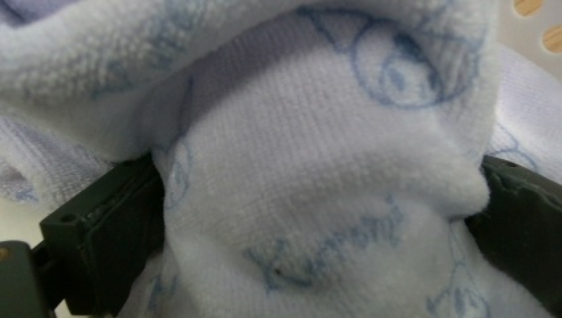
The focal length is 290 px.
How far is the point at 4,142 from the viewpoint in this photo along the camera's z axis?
0.07 metres

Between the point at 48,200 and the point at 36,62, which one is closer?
the point at 36,62

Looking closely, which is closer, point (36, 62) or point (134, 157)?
point (36, 62)

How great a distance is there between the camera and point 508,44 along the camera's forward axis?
10.0cm

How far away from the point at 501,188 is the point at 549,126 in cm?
3.0

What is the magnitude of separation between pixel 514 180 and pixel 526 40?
0.192 feet

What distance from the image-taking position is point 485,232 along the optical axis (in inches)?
3.06

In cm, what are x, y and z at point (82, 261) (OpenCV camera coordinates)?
(-3.9, 2.0, 5.7)

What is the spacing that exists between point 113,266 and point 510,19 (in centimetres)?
14.0

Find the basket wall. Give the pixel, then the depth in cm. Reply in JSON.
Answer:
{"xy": [529, 25], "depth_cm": 9.3}

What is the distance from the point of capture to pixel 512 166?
0.07m

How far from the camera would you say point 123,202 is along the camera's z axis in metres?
0.07

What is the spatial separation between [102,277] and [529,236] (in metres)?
0.10

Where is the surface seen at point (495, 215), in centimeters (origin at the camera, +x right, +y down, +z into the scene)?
(5.6, 1.5, 7.4)

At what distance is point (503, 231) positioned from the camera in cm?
7.3

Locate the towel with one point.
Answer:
(312, 199)

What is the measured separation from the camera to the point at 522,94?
0.312 feet

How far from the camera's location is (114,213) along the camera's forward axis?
63mm
